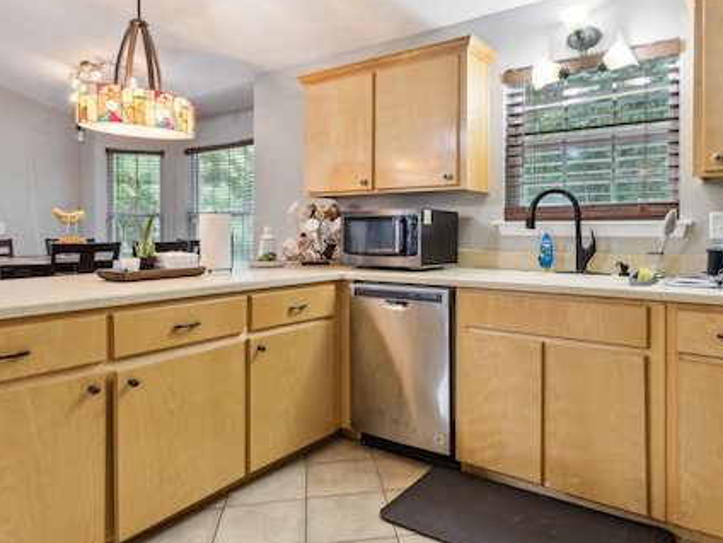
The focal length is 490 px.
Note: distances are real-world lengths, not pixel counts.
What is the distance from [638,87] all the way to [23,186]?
5868 mm

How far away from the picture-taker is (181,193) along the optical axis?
5.90 meters

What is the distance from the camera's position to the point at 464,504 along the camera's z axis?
1.99 meters

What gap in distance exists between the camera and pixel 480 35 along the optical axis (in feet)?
8.70

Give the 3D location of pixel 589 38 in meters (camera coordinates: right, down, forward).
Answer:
(1.12, -1.15, 2.24)

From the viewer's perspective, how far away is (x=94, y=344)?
64.1 inches

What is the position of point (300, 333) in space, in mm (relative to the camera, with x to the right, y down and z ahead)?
(-268, 279, 2324)

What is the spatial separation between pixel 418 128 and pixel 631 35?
1.14 metres

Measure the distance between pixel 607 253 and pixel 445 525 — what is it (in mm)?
1420

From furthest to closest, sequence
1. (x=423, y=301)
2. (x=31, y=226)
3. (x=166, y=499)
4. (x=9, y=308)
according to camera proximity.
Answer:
(x=31, y=226) > (x=423, y=301) > (x=166, y=499) > (x=9, y=308)

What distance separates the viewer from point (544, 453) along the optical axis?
6.35 feet

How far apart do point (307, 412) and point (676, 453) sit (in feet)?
5.02

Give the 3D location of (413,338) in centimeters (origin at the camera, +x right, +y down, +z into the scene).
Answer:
(25, 30, 227)

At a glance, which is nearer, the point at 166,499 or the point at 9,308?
the point at 9,308

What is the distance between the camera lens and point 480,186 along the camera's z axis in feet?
8.51

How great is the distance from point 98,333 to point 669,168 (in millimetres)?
2401

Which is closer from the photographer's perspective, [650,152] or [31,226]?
[650,152]

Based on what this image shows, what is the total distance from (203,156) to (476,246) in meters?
3.96

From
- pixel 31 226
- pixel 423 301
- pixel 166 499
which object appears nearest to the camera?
pixel 166 499

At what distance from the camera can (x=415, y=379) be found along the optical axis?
2.29m

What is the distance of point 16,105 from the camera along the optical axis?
17.6 feet

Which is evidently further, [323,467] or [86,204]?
[86,204]

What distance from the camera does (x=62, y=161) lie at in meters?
5.73
